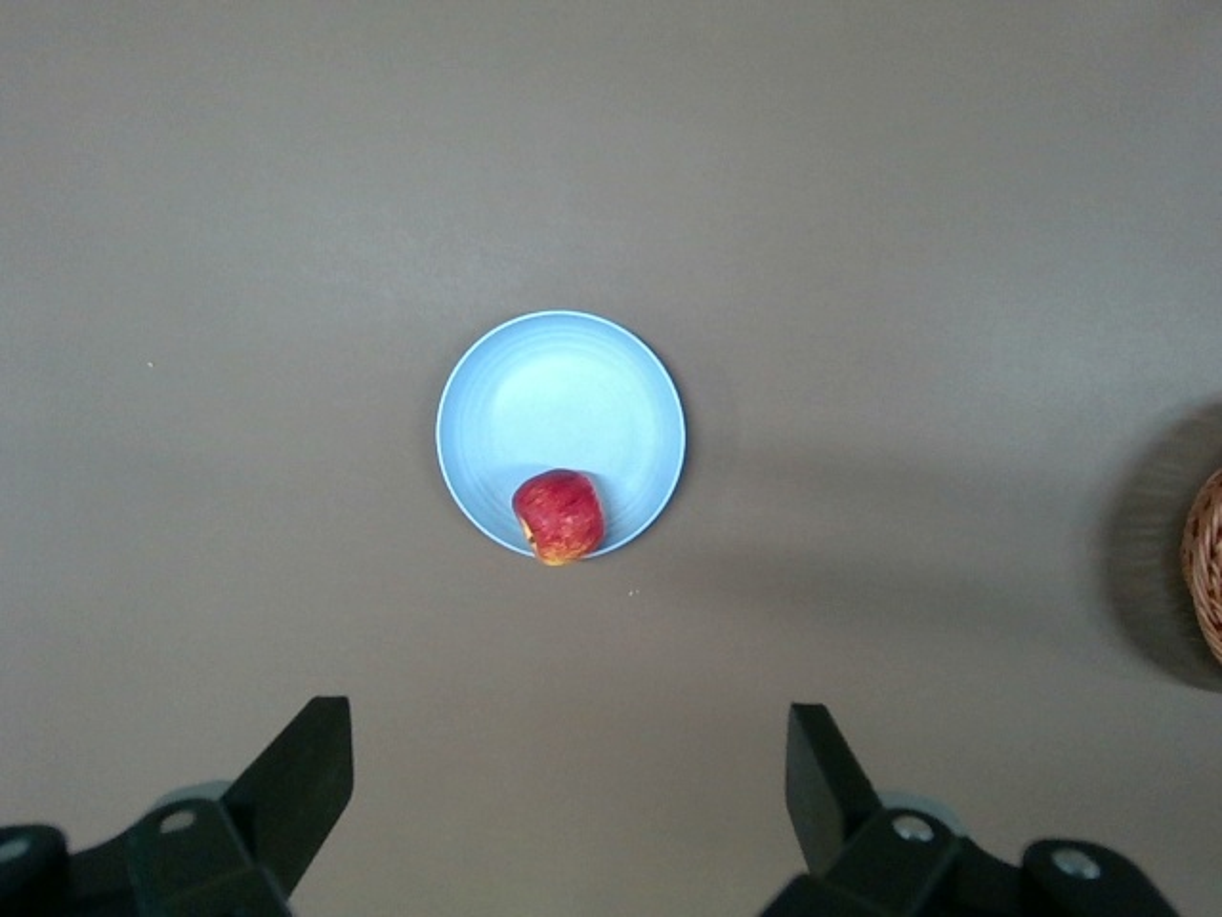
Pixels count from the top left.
To fit around the apple, the fingers should spread 0.060 meters.
Along the camera's viewing axis, the apple is 0.552 meters out.
The 3D distance between the apple at (558,507) and the blue plate at (558,390) comes to 0.106 meters.
